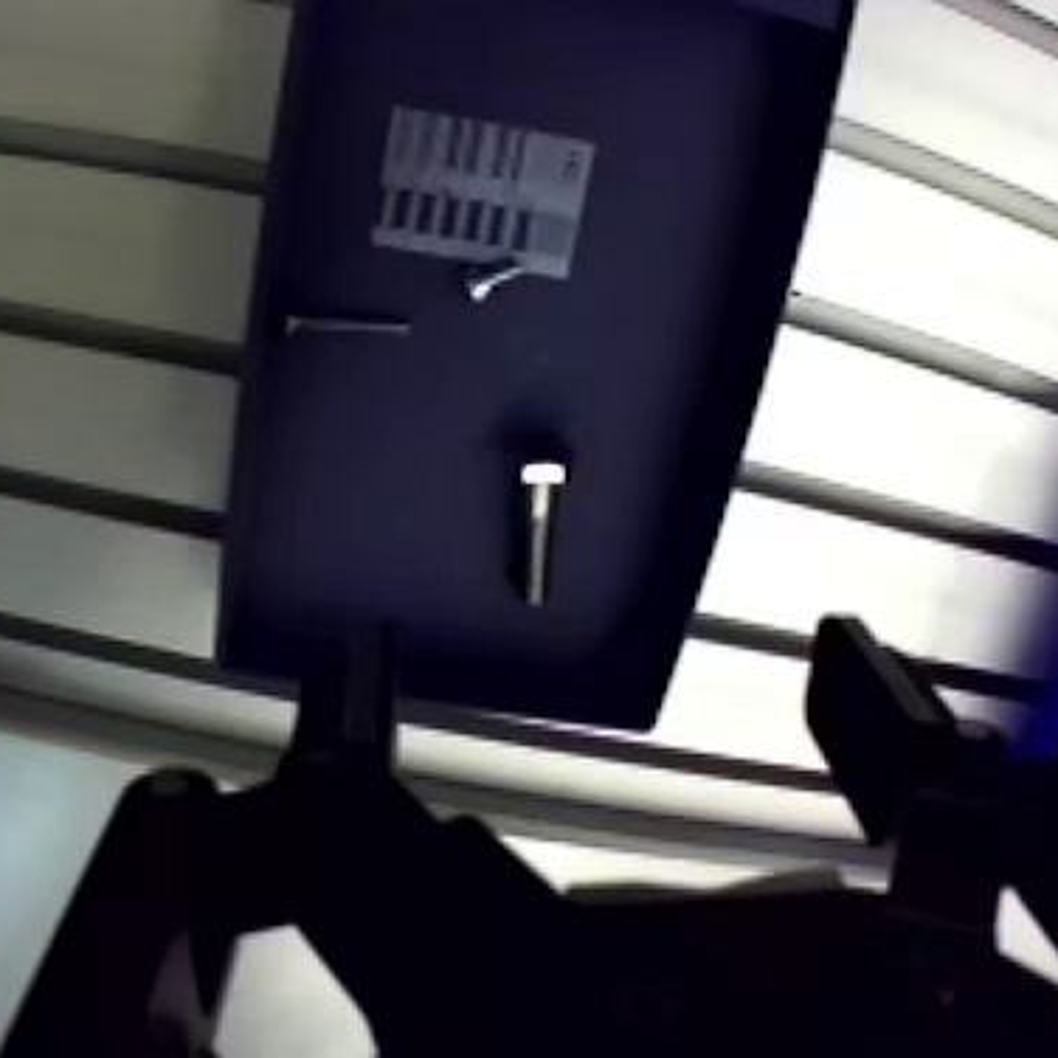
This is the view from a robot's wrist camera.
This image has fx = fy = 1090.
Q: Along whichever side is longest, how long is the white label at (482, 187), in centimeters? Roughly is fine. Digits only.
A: 5
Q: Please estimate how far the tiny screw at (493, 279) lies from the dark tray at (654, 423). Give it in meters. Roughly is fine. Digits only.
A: 0.06
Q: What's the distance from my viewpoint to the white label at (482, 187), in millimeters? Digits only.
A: 257
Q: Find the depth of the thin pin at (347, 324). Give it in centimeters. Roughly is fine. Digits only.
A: 27
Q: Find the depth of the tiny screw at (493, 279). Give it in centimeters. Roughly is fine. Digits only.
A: 26
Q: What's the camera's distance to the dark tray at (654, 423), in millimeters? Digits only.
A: 285
